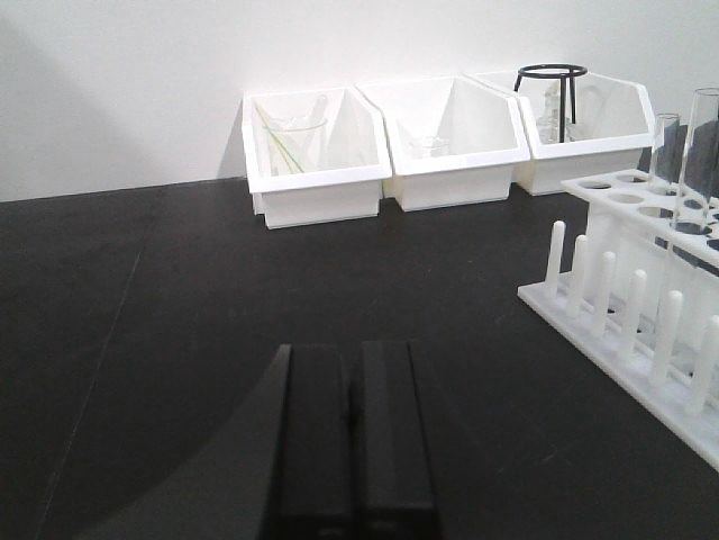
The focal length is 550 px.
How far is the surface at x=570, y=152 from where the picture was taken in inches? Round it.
25 in
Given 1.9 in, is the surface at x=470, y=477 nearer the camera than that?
no
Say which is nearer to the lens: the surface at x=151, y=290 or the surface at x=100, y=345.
the surface at x=100, y=345
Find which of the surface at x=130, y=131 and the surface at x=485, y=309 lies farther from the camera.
the surface at x=130, y=131
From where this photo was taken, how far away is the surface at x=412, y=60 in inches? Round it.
31 in
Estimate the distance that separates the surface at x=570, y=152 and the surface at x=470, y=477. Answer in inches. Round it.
25 in
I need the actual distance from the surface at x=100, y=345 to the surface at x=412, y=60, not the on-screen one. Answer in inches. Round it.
23 in
